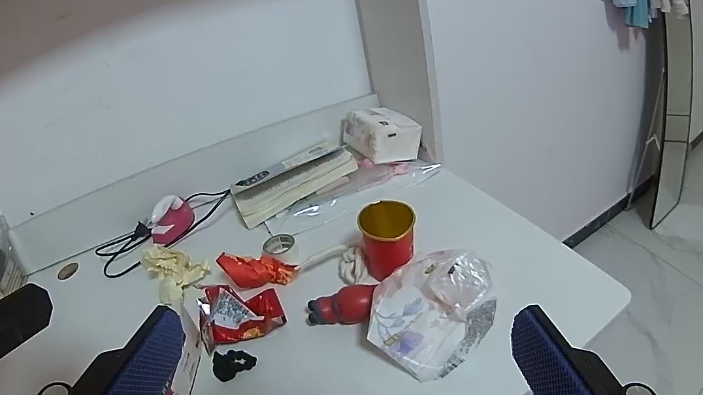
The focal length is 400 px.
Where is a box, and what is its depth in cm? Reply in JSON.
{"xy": [385, 136], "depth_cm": 65.0}
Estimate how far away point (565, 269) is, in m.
0.426
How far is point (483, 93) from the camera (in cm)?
92.5
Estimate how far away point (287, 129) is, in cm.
74.1
